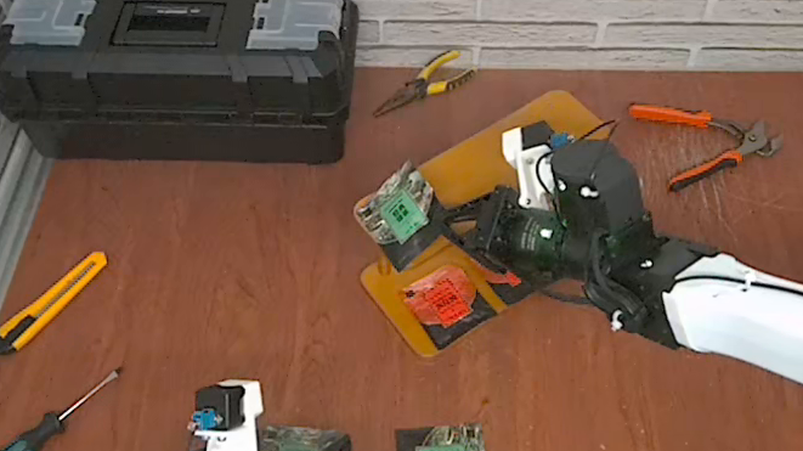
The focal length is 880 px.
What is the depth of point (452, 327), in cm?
96.8
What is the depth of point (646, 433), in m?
0.909
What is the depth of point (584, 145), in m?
0.736
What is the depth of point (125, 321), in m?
0.987
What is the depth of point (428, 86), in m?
1.203
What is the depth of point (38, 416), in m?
0.906
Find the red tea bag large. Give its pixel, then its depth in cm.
(444, 300), 98.8 cm
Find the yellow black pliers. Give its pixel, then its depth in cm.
(419, 86), 120.3 cm
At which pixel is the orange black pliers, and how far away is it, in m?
(757, 139), 1.145 m
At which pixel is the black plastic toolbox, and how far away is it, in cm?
(140, 67), 99.7 cm
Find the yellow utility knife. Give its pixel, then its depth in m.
(12, 334), 0.957 m
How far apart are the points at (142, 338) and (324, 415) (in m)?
0.225
